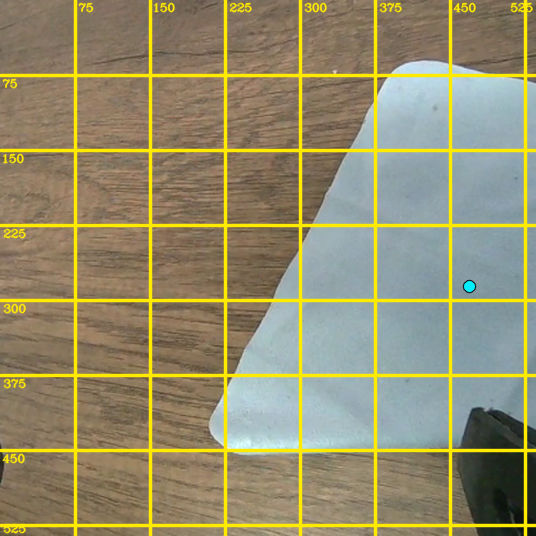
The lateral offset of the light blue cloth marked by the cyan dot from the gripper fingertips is 67 millimetres to the right.
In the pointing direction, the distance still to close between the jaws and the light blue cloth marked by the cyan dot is 53 millimetres.
